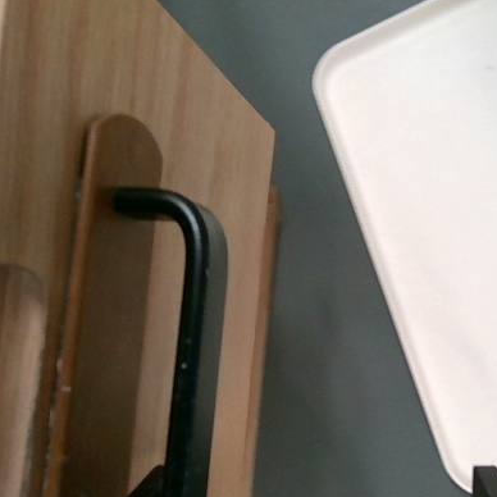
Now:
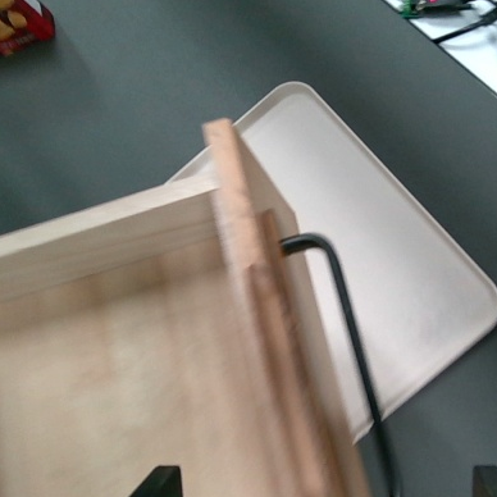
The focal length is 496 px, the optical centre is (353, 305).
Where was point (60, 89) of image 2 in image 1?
out of view
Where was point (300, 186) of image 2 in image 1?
out of view
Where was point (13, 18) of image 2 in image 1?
out of view
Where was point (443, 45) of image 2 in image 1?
out of view
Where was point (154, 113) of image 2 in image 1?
out of view
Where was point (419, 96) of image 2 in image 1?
out of view
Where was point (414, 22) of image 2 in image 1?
out of view
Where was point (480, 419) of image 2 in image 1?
out of view
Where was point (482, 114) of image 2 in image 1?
out of view
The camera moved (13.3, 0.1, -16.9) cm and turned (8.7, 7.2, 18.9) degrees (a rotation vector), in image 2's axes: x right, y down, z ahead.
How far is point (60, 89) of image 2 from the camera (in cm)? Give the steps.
In image 1: out of view, so can't triangulate
Depth by eye: about 67.0 cm
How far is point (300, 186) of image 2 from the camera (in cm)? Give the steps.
In image 1: out of view, so can't triangulate
Depth by eye: about 59.2 cm
